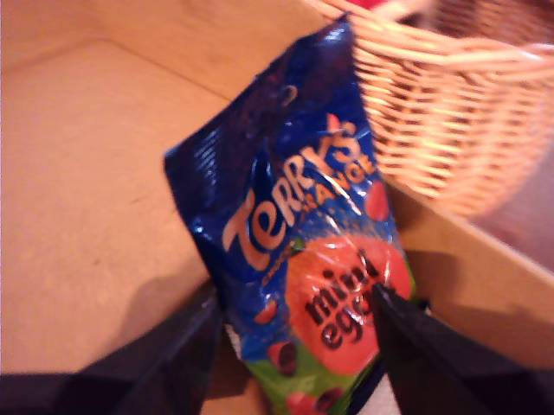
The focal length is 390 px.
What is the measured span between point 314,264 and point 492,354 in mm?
74

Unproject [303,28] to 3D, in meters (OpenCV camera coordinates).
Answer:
(0.010, -0.092, 0.195)

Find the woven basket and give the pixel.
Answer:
(433,113)

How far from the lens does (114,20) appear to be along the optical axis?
34.1 centimetres

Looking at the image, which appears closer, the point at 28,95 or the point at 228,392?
the point at 228,392

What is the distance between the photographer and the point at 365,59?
6.70 inches

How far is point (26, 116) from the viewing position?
0.26m

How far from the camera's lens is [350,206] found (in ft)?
0.50

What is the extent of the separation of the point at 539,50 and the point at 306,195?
126mm

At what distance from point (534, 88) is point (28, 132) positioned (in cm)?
29.1

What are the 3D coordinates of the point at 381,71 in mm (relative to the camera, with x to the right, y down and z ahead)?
(43, -62, 172)

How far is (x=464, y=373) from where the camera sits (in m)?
0.08

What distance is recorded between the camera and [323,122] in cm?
15.0

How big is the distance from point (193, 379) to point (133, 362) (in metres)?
0.02

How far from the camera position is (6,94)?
270 mm

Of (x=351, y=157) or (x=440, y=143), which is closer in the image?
(x=351, y=157)

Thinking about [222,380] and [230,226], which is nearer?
[230,226]

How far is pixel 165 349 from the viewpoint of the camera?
9.0 centimetres

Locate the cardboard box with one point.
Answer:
(87,173)
